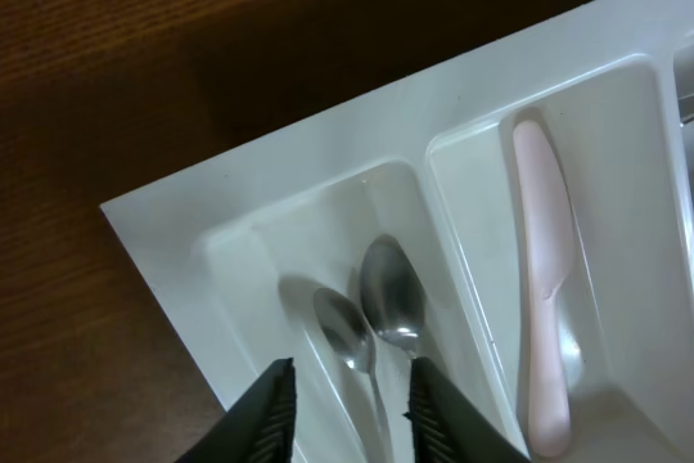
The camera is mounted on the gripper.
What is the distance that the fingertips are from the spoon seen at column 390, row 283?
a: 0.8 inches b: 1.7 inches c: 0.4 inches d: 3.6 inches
d
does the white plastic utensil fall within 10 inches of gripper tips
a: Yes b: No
a
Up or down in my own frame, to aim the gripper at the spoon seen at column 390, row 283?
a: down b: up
a
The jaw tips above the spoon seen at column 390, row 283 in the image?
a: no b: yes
a
